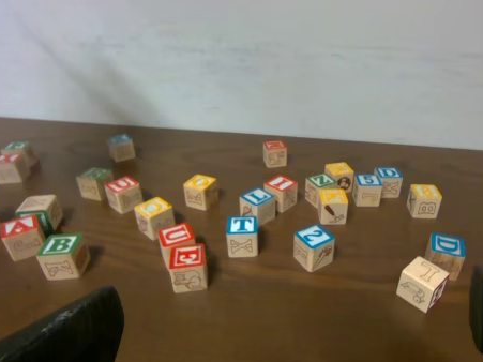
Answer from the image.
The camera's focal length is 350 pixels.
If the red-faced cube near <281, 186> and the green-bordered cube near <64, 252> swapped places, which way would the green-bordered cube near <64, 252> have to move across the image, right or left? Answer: right
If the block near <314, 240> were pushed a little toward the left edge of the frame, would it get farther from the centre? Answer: no
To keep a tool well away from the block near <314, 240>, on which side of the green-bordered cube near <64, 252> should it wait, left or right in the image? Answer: left
